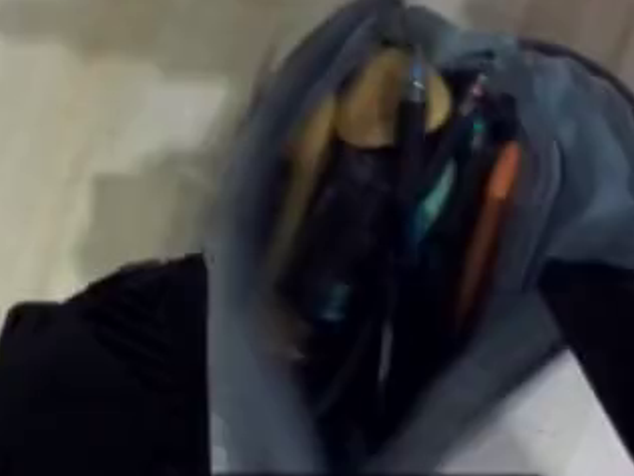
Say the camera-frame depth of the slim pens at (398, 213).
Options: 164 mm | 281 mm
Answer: 281 mm
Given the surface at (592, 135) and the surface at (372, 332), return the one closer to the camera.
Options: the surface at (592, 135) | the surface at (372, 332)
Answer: the surface at (592, 135)
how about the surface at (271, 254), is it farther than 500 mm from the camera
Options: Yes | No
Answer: No
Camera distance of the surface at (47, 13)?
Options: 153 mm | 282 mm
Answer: 282 mm
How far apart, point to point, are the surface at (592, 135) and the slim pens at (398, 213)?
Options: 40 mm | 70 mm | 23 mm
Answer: 70 mm
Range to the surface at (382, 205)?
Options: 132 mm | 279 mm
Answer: 279 mm
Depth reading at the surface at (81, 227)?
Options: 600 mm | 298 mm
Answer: 298 mm
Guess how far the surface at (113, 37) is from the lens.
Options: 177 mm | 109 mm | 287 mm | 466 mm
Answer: 287 mm
